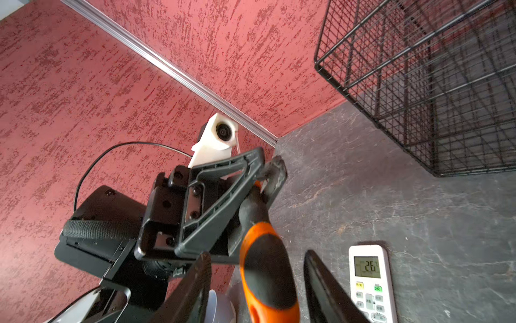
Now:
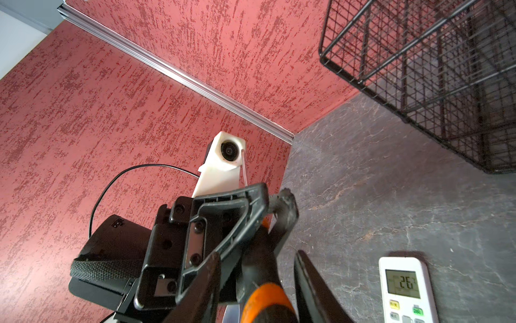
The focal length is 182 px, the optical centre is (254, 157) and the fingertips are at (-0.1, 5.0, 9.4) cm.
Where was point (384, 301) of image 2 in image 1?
[351, 283]
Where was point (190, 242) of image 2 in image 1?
[189, 202]
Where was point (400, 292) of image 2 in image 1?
[365, 274]
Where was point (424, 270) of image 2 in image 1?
[385, 255]
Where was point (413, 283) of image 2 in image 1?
[376, 266]
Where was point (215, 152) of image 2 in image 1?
[211, 131]
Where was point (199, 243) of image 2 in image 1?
[197, 204]
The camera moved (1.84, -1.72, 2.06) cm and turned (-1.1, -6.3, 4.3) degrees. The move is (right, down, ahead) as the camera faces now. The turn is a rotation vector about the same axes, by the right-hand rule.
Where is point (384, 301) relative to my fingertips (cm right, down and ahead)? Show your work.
In image 1: (351, 283)
Lens distortion: small
Without the rotation = (351, 283) rotated by (1.1, 6.3, -4.3) degrees = (387, 278)
Disparity in y = 278 − 301 = -23 px
Pixels from centre = 278 − 157 = 121 px
Depth = (focal length × move down − pixels from centre × move ahead) ÷ disparity = (182 × (-1.72) − 121 × 2.06) ÷ (-23) = (-313.04 − 249.26) ÷ (-23) = -562.3 ÷ (-23) = 24.4 cm
Right of the camera ≈ 17.5 cm
Down from the camera ≈ 18.2 cm
Offset = (right, down, depth) − fingertips = (17.5, 18.2, 24.4) − (-0.1, 5.0, 9.4) = (17.6, 13.2, 15.0) cm
Between the fingers? no
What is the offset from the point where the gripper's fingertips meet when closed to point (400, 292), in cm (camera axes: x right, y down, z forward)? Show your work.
In image 1: (365, 274)
Lens distortion: small
Without the rotation = (365, 274) rotated by (1.1, 6.3, -4.3) degrees = (402, 268)
Disparity in y = 268 − 292 = -24 px
Pixels from centre = 268 − 157 = 111 px
Depth = (focal length × move down − pixels from centre × move ahead) ÷ disparity = (182 × (-1.72) − 111 × 2.06) ÷ (-24) = (-313.04 − 228.66) ÷ (-24) = -541.7 ÷ (-24) = 22.6 cm
Right of the camera ≈ 18.2 cm
Down from the camera ≈ 15.8 cm
Offset = (right, down, depth) − fingertips = (18.2, 15.8, 22.6) − (-0.1, 5.0, 9.4) = (18.3, 10.8, 13.2) cm
Between the fingers? no
